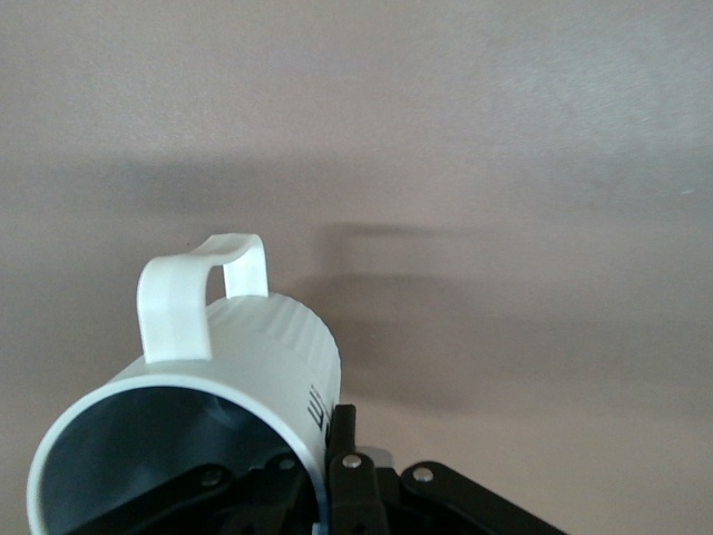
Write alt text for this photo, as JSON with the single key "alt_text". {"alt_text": "A black robot gripper grasping a white mug by its rim against a plain beige-grey surface"}
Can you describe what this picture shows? Your black gripper is holding the wall of a white mug with a dark interior, above a plain beige-grey surface with soft shadows on it.
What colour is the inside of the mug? Dark grey
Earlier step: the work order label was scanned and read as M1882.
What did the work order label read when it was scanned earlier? M1882
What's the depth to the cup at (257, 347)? About 140 mm.
